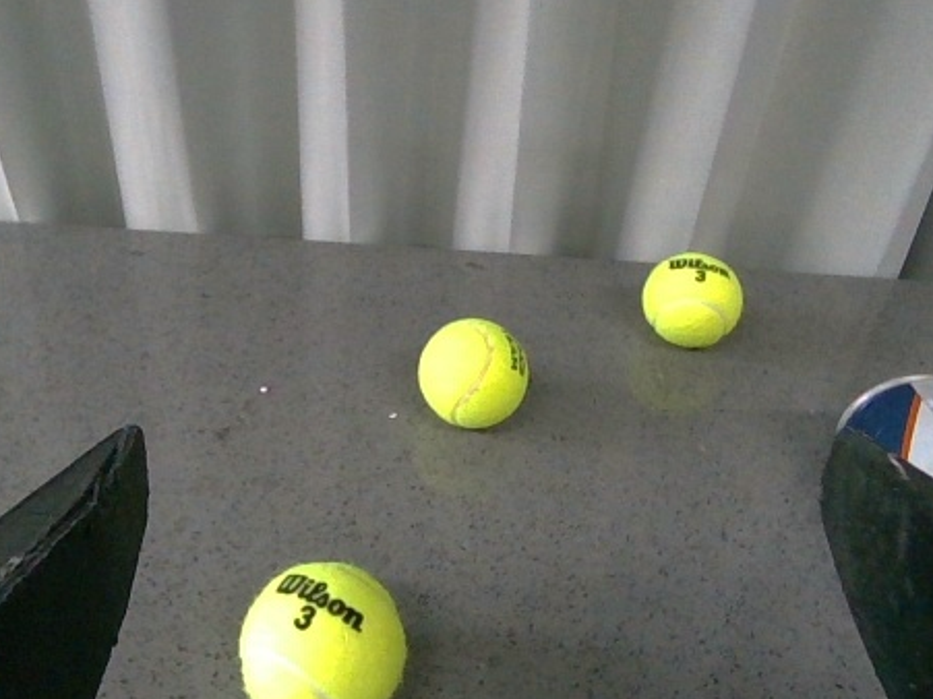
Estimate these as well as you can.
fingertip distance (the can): 14.5 inches.
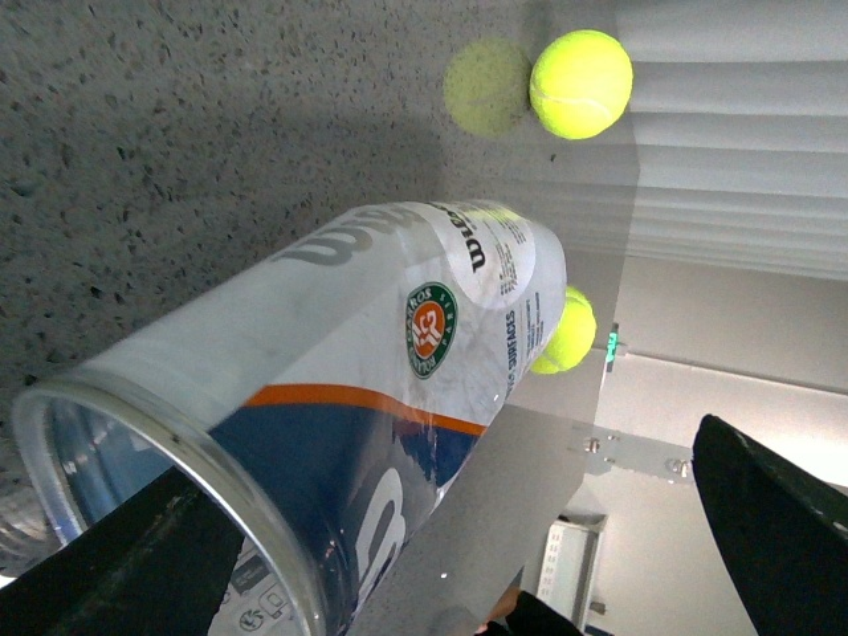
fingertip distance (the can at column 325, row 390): 1.1 inches.
